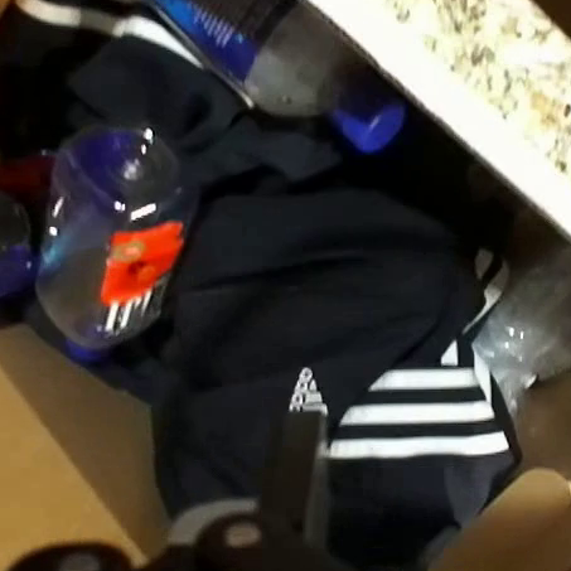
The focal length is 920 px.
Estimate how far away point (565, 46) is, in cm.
60.1
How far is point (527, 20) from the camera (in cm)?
59.5
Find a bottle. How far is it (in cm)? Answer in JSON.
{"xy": [120, 209], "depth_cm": 46.1}
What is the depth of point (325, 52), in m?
0.427
